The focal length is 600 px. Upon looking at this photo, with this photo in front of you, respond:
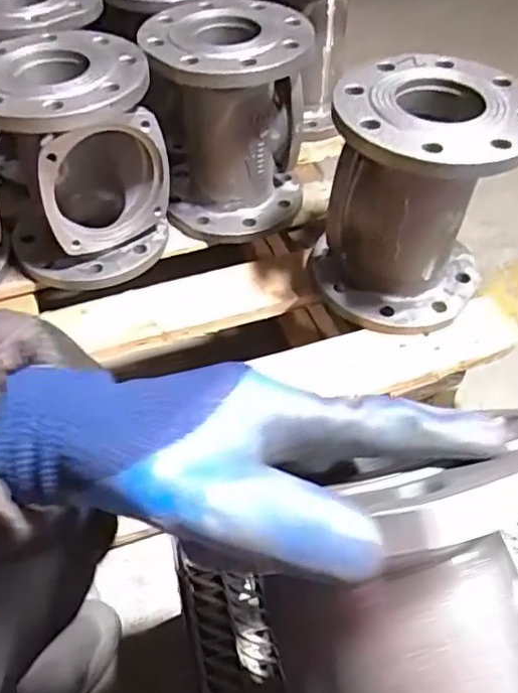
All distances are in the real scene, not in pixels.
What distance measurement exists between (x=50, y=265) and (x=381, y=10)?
1242 mm

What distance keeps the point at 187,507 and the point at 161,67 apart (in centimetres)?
55.5

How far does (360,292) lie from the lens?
0.685 m

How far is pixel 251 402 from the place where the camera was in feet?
0.738

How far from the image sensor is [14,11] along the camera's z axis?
72.9cm

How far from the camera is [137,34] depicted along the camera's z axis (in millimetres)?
687

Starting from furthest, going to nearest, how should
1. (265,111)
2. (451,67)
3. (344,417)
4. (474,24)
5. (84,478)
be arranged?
(474,24), (265,111), (451,67), (344,417), (84,478)

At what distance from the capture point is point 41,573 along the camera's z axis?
312 millimetres

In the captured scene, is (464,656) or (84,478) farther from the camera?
(464,656)

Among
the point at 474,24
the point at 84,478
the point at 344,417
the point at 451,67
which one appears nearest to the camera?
the point at 84,478

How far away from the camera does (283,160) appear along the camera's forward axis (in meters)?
0.784

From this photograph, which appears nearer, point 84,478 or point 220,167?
point 84,478

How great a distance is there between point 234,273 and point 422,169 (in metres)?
0.281

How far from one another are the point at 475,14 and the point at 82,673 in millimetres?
1621

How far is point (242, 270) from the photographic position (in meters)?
0.743

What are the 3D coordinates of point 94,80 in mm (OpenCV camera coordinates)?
(-166, -266, 608)

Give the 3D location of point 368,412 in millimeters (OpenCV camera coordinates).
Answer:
(43, 26, 236)

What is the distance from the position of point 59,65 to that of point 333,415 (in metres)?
0.565

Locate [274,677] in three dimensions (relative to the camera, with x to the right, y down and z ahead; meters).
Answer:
(0.011, 0.239, 0.426)

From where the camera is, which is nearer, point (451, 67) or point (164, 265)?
point (451, 67)

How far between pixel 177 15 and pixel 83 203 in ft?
0.832

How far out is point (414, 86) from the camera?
58.8cm

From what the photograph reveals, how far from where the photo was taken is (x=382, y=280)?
0.681 meters
